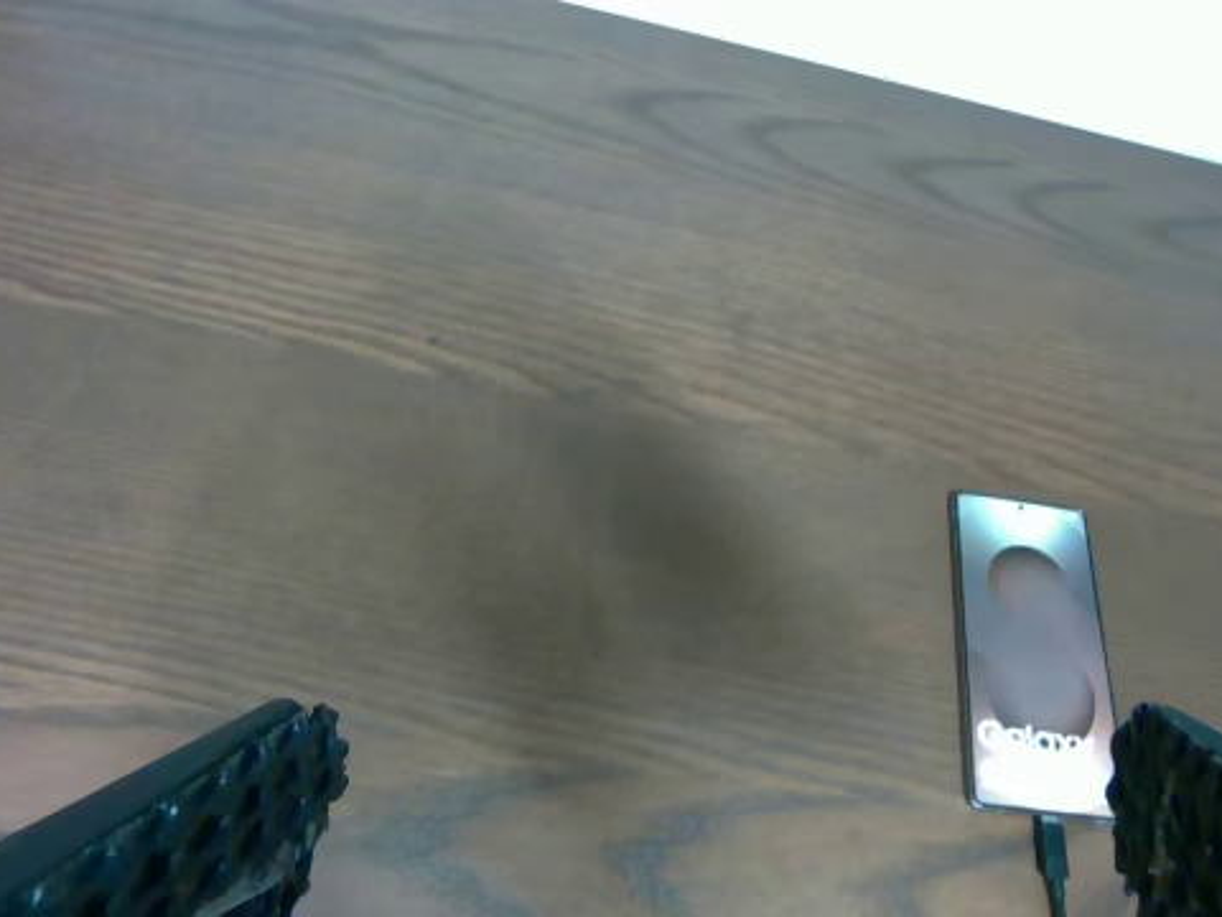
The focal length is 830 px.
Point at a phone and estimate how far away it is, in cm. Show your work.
Location: (1034, 676)
Edge pixels: (1025, 501), (1043, 811)
Apparent size = √((1043 − 1025)² + (811 − 501)²) = 311 px
True size ≈ 15.8 cm
Depth = focal length × true size / apparent size = 830 × 15.8 / 311 = 42.2 cm
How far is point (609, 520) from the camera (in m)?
0.405
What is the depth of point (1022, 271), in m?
0.557
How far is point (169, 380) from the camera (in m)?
0.394
